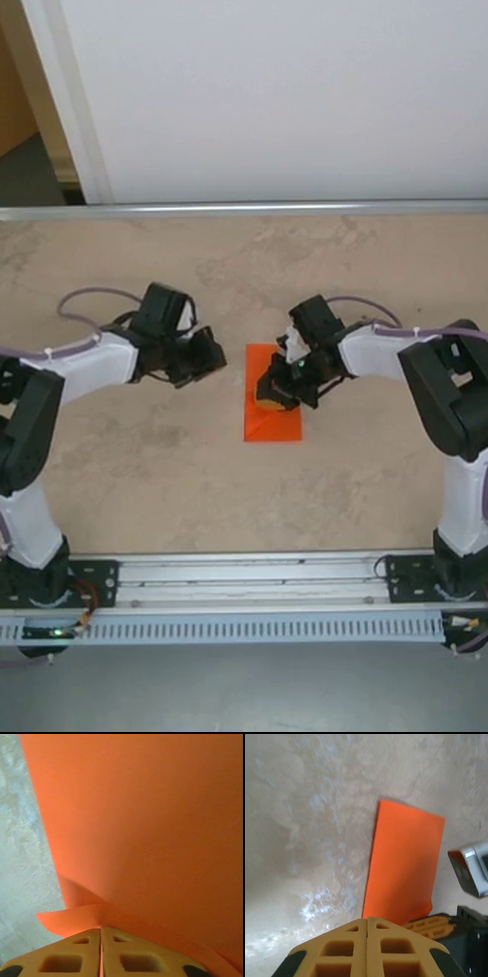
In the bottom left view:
The z-distance from the camera to the paper at pixel (171, 809) is 5.1 centimetres.
Along the camera's viewing axis, pixel (151, 781) is 5.1 centimetres out.
The nearer to the camera, of pixel (64, 760) and pixel (29, 822), is pixel (64, 760).
Of the two, pixel (218, 834) and pixel (21, 755), the farther is pixel (21, 755).
